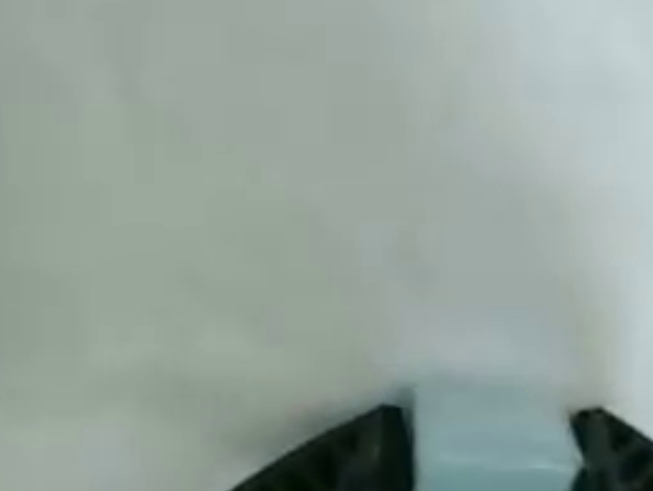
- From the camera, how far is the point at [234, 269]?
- 11.4 cm
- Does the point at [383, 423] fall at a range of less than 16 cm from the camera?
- yes
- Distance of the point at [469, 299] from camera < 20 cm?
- yes
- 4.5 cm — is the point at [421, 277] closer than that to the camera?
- no
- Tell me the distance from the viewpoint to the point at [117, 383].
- 12.0 cm
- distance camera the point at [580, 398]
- 11.3 cm
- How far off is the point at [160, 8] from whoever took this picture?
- 10.6 cm
